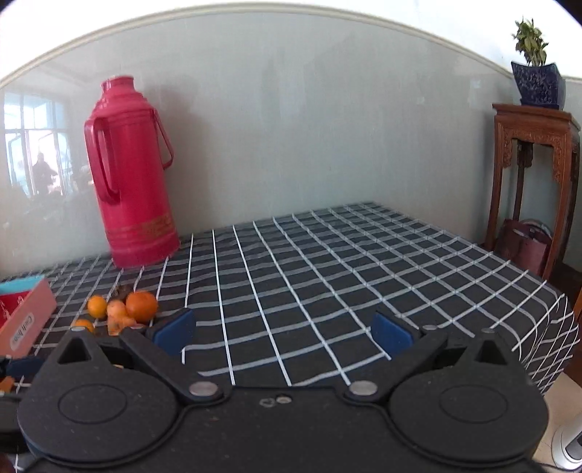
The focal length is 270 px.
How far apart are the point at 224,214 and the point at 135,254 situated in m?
0.235

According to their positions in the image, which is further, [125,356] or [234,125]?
[234,125]

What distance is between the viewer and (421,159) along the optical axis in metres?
0.722

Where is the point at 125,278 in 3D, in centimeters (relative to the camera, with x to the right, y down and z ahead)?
(-27.7, 5.6, 41.1)

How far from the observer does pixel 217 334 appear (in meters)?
0.275

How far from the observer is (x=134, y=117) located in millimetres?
370

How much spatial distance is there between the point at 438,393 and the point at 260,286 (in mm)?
320

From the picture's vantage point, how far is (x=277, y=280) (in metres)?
0.373

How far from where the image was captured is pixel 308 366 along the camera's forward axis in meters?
0.224

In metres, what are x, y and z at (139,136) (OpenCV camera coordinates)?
(-0.248, -0.187, 0.387)

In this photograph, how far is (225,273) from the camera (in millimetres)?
405

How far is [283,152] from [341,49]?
1.073 ft

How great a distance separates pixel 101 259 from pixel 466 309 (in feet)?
2.178

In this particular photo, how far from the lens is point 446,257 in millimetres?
368

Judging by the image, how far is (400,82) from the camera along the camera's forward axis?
0.620 metres

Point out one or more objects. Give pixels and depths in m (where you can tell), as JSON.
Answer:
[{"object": "box", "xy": [26, 320]}, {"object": "wooden stand", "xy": [498, 176], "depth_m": 0.680}, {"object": "potted plant", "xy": [538, 73]}]

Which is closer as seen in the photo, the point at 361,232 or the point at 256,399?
the point at 256,399

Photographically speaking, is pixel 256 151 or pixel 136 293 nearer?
pixel 136 293
